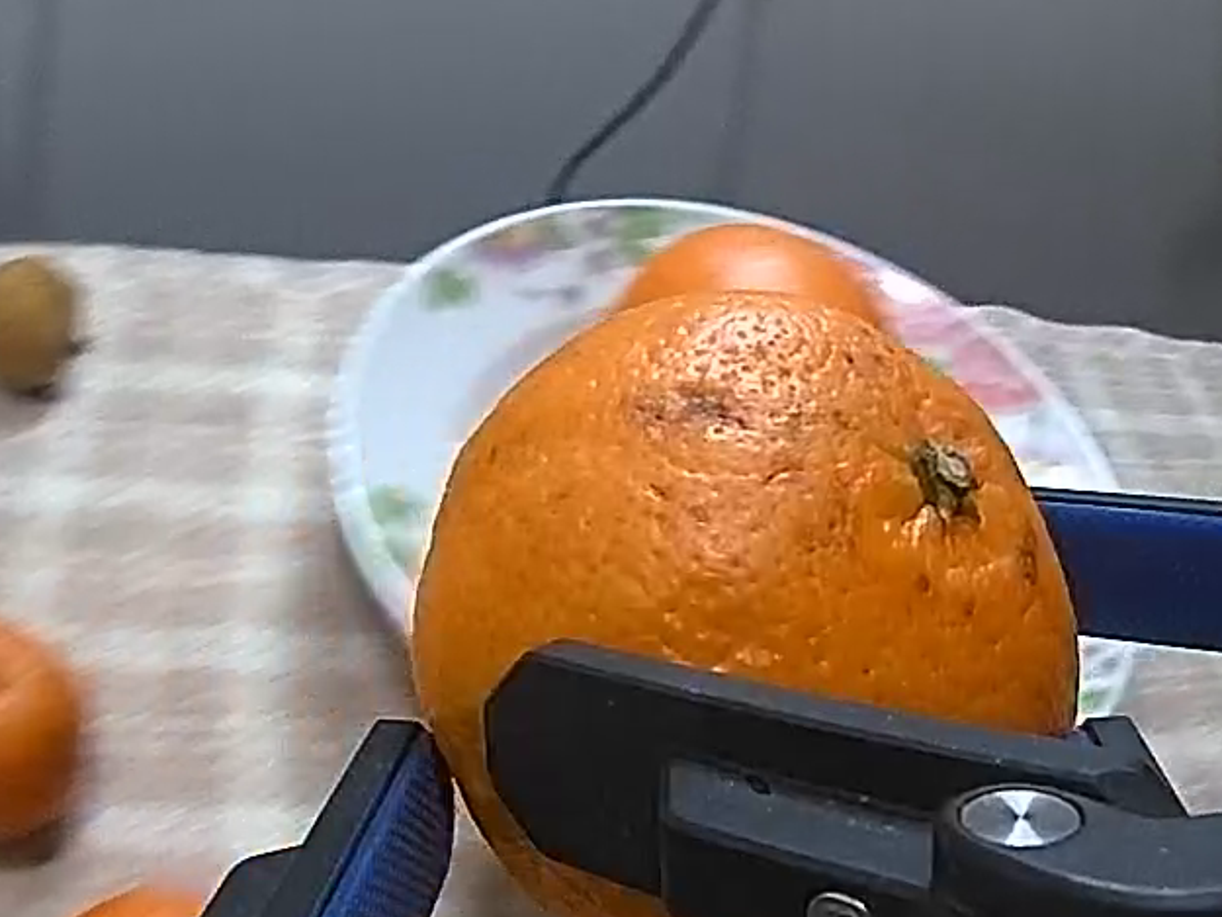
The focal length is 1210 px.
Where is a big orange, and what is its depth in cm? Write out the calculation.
Location: (732, 253)
Opposite edges: (647, 259), (865, 277)
Span in the image = sqrt((865 - 647)**2 + (277 - 259)**2) = 219 px
Physical span ~ 4.6 cm
Depth = focal length * physical span / span in the image = 1210 * 4.6 / 219 = 25.4 cm
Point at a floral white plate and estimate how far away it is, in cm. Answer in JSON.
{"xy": [513, 288], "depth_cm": 28.2}
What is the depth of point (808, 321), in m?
0.117
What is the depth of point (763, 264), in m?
0.245
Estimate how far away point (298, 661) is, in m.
0.221
